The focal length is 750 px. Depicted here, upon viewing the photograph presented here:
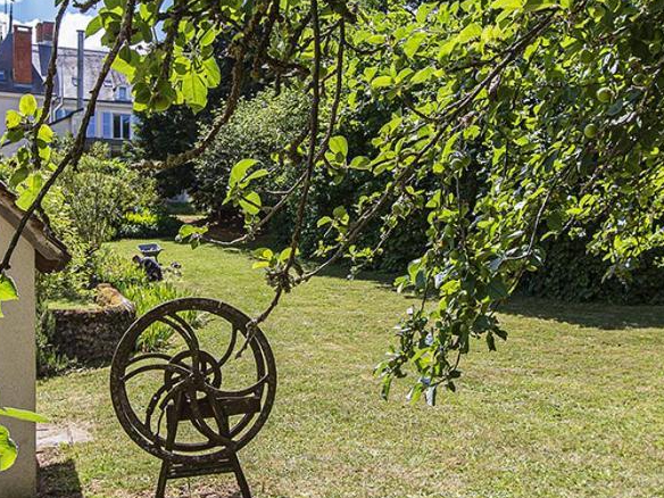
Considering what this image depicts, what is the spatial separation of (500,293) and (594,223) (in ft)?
5.47

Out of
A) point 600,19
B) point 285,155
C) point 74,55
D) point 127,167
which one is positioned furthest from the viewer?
point 74,55

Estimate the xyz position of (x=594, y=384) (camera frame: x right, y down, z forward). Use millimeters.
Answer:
(3168, 1644, 9661)

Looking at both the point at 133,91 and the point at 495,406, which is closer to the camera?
the point at 133,91

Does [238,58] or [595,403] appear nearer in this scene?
[238,58]

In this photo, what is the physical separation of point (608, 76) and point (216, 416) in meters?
4.20

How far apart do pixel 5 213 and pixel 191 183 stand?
24599 millimetres

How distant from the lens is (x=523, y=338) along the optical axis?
12269 mm

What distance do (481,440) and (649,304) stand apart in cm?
898

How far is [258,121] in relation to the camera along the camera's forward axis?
2144 cm

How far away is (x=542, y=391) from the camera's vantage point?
30.6 feet

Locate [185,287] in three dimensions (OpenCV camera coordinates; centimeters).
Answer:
(-312, 79, 1560)

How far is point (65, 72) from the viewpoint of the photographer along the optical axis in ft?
148

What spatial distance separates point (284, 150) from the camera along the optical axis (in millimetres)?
1912

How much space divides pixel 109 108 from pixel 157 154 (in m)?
14.7

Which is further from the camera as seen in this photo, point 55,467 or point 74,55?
point 74,55

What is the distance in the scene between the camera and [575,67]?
9.65 feet

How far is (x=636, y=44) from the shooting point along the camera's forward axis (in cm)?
218

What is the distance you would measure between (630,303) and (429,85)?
12873 mm

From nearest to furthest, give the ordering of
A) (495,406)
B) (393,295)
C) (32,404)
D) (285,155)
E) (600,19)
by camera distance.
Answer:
1. (285,155)
2. (600,19)
3. (32,404)
4. (495,406)
5. (393,295)

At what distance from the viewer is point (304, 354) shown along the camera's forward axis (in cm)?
1101

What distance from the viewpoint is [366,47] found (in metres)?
3.10

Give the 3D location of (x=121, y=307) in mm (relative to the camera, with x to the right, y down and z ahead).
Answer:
(-3174, 866, 10982)
